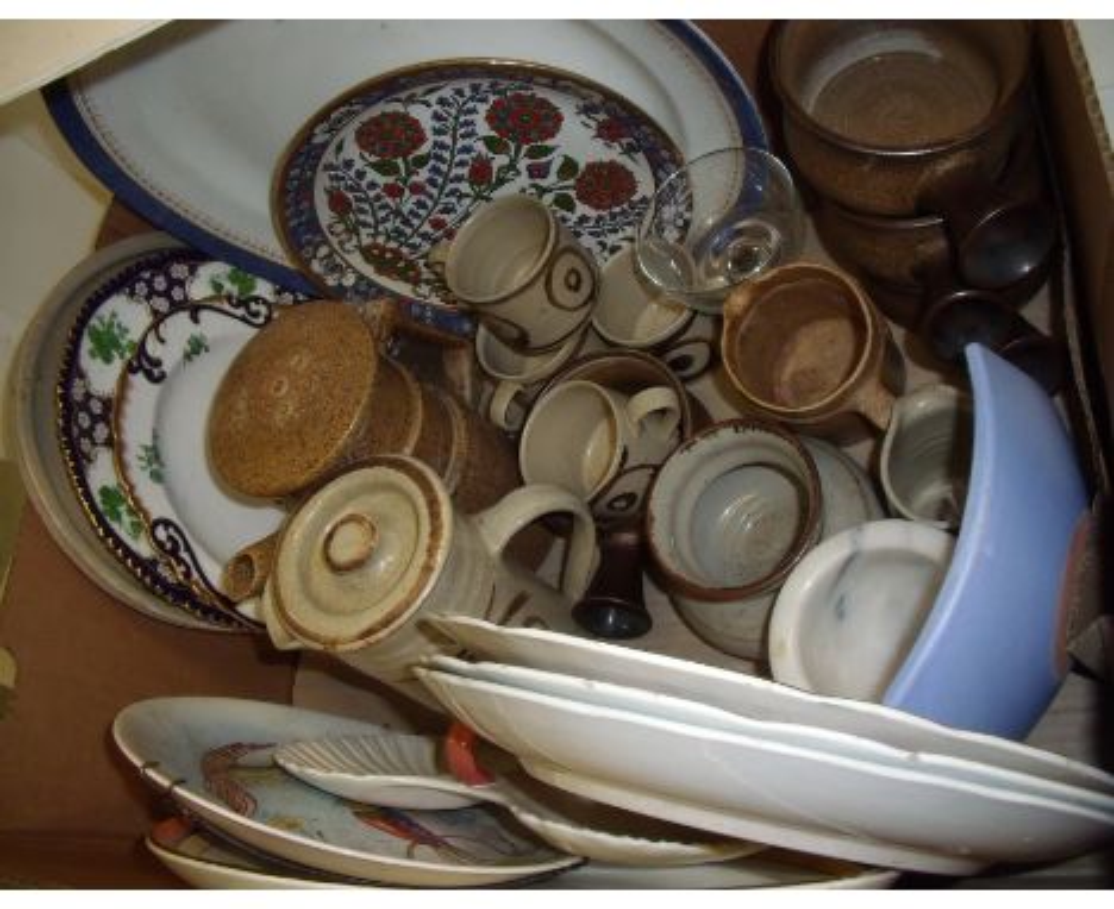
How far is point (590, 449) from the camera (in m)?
0.949
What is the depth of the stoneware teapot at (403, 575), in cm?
75.4
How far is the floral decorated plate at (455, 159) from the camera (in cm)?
92.1
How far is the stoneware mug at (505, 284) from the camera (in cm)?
95.0
